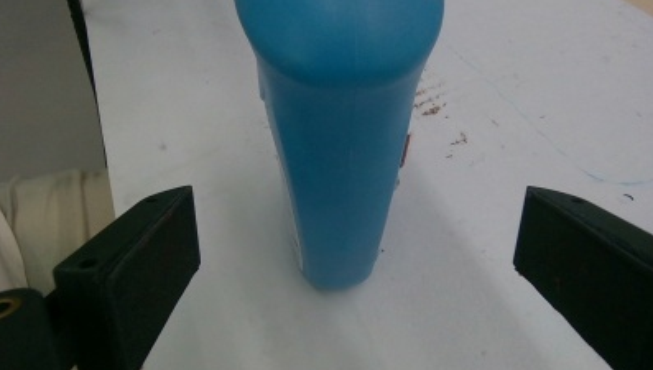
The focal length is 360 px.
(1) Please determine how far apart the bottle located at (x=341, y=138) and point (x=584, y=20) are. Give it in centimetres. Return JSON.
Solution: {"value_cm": 38.6}
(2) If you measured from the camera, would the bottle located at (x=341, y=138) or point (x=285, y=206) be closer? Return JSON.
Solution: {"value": "bottle located at (x=341, y=138)"}
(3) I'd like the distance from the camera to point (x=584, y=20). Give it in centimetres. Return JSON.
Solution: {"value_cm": 35.0}
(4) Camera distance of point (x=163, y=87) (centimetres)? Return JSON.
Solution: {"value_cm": 30.0}
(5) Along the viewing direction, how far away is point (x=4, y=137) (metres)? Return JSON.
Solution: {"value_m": 1.170}
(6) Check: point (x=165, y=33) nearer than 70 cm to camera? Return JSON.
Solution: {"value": true}
